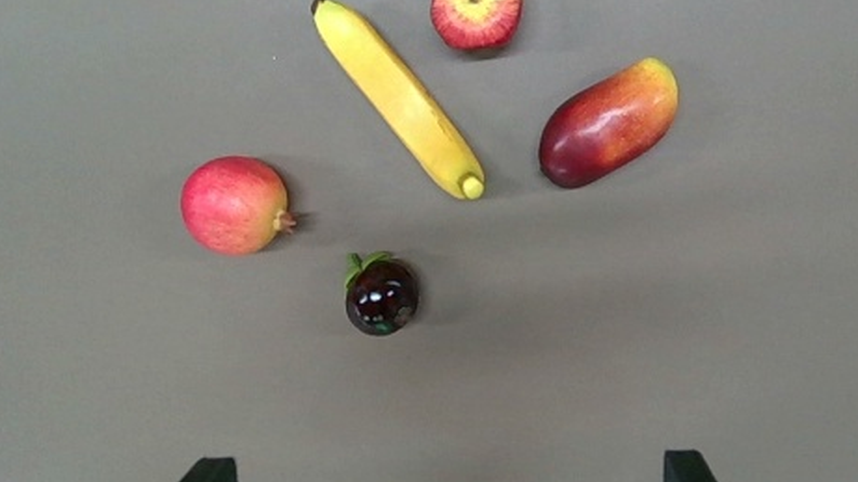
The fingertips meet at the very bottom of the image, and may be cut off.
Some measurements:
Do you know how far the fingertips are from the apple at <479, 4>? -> From the end effector fingertips to the apple at <479, 4> it is 39.6 cm.
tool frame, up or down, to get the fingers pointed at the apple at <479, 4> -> For pointing at the apple at <479, 4>, the required vertical shift in the tool frame is up.
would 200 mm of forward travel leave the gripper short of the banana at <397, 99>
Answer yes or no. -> Yes.
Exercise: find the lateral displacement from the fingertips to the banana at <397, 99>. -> The lateral move that lines the hand up with the banana at <397, 99> is 6.9 cm to the left.
